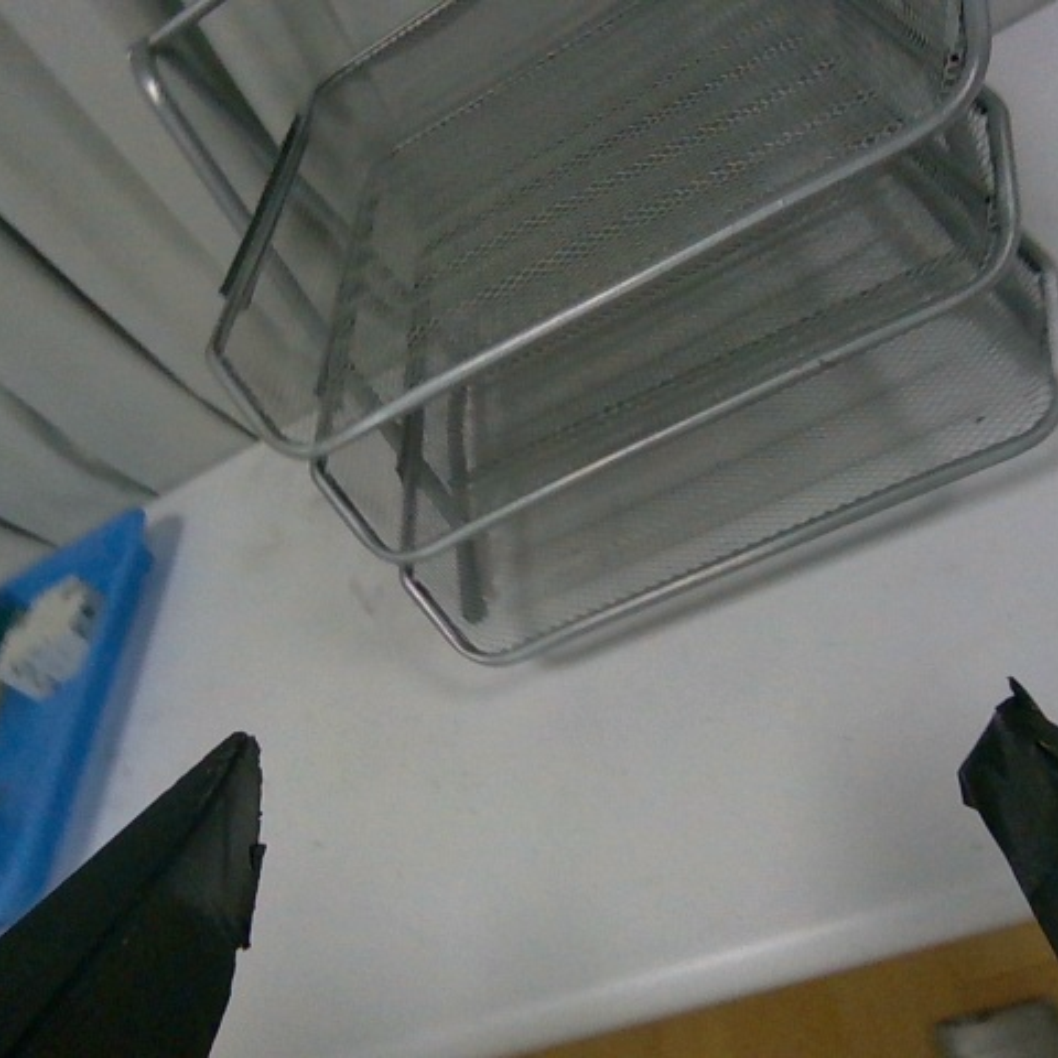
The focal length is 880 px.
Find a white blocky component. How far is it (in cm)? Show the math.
Pixel: (42, 651)
Edges: (18, 689), (87, 584)
Size in the image = √((87 - 18)² + (689 - 584)²) = 126 px
True size ≈ 8.8 cm
Depth = focal length · true size / size in the image = 880 · 8.8 / 126 = 61.5 cm
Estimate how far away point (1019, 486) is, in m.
0.335
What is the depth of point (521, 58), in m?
0.511
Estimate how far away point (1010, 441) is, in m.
0.305
